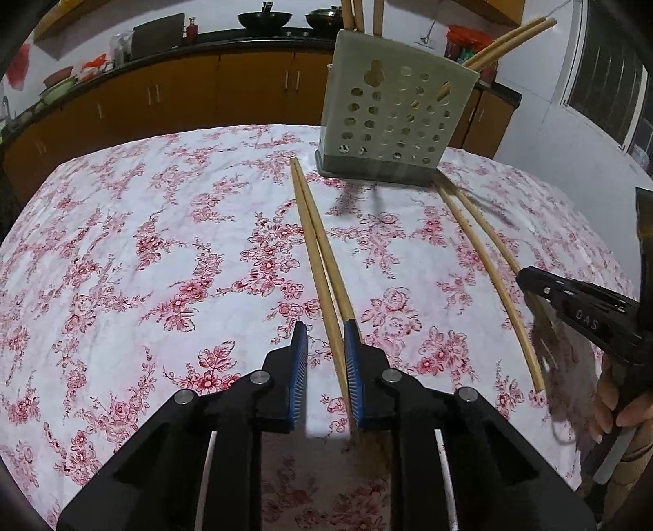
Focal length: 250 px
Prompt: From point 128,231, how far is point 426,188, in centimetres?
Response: 29.8 cm

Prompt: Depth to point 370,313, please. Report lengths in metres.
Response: 0.147 m

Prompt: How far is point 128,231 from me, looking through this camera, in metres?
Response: 0.159 m

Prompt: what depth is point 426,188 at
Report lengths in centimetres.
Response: 25.8 cm

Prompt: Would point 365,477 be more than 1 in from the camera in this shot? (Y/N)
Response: Y

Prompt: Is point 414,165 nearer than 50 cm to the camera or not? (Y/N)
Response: Y

